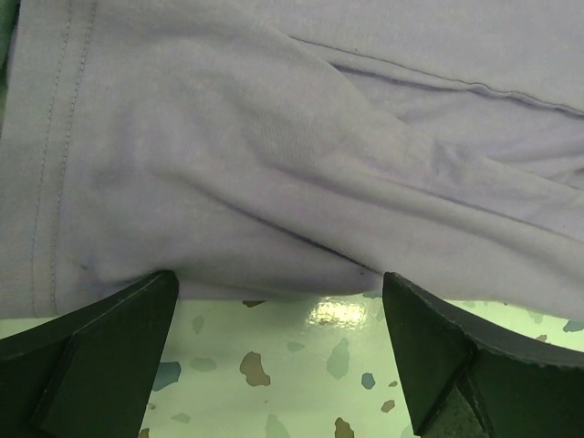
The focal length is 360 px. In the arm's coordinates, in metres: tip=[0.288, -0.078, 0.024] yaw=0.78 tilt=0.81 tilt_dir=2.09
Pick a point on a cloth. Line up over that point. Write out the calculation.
Cloth: at (189, 140)
Spot straight below the gripper: (270, 272)
Gap right in the picture ≈ -0.035 m
Gap up in the picture ≈ 0.059 m
Picture right, in the arm's axes = (cos(yaw), sin(yaw)) = (cos(0.78), sin(0.78)) = (0.711, 0.703)
Picture up, in the arm's axes = (-sin(yaw), cos(yaw)) = (-0.703, 0.711)
Move = gap right × picture right + gap up × picture up = -0.035 × (0.711, 0.703) + 0.059 × (-0.703, 0.711) = (-0.066, 0.017) m
Goal = tip + move = (0.288, -0.078) + (-0.066, 0.017) = (0.222, -0.061) m
Distance to move = √((-0.066)² + 0.017²) = 0.068 m
Lined up before the move (within 0.02 m)? 0.068 ≥ 0.02, so no
